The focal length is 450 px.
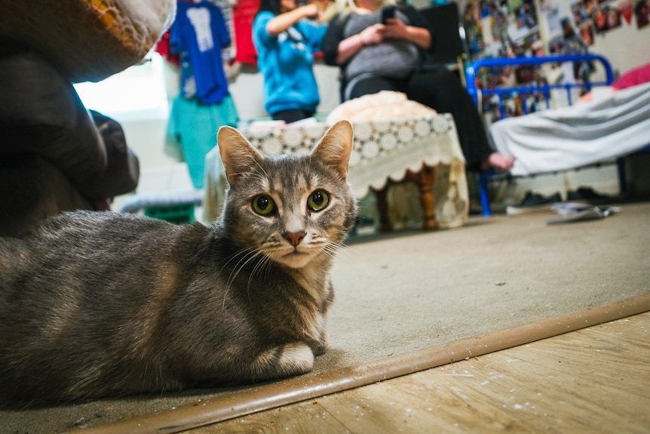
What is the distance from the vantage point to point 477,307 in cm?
102

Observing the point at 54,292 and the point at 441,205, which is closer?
the point at 54,292

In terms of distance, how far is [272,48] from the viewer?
3.49 m

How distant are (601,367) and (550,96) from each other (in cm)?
396

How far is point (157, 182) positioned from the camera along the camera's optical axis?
450cm

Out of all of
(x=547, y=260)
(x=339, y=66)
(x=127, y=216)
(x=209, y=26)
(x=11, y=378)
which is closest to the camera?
(x=11, y=378)

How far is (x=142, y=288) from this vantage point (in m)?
0.76

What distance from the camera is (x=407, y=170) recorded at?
274 centimetres

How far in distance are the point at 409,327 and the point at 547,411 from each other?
1.37ft

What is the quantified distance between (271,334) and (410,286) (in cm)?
70

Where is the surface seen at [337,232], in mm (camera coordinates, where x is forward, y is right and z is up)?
(856, 23, -28)

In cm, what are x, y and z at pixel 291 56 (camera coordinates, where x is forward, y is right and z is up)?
(352, -26, 124)

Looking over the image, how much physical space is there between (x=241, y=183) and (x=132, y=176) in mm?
892

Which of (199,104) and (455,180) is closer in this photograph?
(455,180)

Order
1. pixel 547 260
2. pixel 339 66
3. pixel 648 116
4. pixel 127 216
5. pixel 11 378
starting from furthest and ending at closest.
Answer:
pixel 339 66, pixel 648 116, pixel 547 260, pixel 127 216, pixel 11 378

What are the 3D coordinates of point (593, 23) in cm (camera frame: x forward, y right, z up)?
(353, 209, 150)

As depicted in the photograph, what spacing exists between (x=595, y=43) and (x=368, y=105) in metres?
2.20

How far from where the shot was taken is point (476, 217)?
3424 millimetres

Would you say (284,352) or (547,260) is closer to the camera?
(284,352)

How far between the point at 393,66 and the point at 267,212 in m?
2.45

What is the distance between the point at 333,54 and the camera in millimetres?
3145

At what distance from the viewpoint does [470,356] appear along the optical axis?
73cm

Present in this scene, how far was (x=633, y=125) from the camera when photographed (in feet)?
8.46
